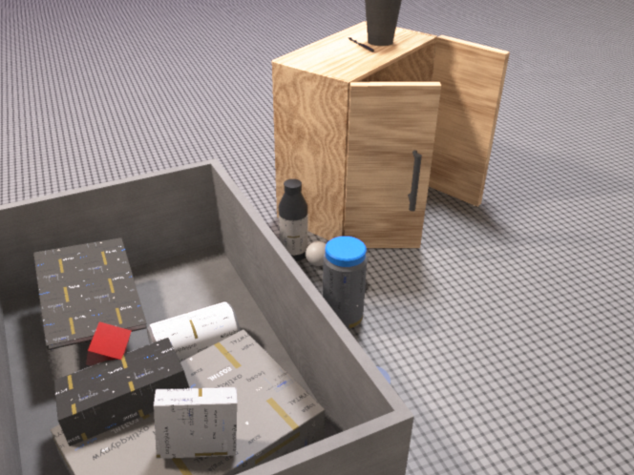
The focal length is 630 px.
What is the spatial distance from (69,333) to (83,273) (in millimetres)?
119

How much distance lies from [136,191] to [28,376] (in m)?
0.324

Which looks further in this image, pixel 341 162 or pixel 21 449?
pixel 341 162

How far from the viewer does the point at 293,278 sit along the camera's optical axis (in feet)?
2.652

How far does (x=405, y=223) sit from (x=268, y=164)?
1.362 feet

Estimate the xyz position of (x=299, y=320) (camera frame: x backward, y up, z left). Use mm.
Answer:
(-831, -111, 23)

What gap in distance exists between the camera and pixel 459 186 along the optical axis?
1263 millimetres

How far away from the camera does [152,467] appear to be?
2.291 ft

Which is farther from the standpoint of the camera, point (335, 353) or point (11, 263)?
point (11, 263)

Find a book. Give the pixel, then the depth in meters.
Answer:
[86, 292], 0.905 meters

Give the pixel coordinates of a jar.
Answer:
[345, 278]

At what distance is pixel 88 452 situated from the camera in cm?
71.3

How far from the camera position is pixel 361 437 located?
60.2 cm

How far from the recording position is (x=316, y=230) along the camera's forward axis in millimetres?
1169

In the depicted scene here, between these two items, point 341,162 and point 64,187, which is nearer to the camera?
point 341,162

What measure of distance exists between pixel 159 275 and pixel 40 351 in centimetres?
23.0

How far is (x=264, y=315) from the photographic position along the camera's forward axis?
3.226 feet

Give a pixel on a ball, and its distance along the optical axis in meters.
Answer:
(316, 253), 1.069 meters

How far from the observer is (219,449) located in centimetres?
70.1

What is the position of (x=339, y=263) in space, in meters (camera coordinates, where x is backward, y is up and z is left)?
(-0.892, -0.037, -0.032)

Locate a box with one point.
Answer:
(116, 390)
